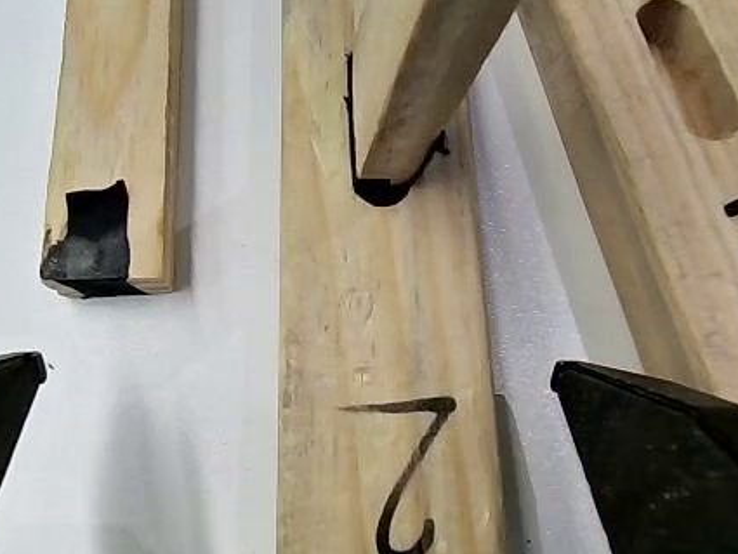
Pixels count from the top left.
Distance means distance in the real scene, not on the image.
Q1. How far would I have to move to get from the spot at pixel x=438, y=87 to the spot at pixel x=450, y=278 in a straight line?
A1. 38 millimetres.

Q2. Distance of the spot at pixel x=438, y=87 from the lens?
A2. 87 millimetres.

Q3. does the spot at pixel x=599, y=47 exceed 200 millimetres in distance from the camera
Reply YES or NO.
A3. NO.

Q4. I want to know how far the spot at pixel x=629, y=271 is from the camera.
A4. 129 millimetres.

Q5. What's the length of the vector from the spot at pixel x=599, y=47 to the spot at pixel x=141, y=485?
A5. 149 millimetres.

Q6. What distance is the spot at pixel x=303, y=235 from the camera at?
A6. 113 millimetres.

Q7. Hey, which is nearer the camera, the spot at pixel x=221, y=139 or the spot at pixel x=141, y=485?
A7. The spot at pixel x=141, y=485.

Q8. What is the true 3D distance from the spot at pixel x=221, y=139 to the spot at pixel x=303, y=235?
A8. 46 millimetres.

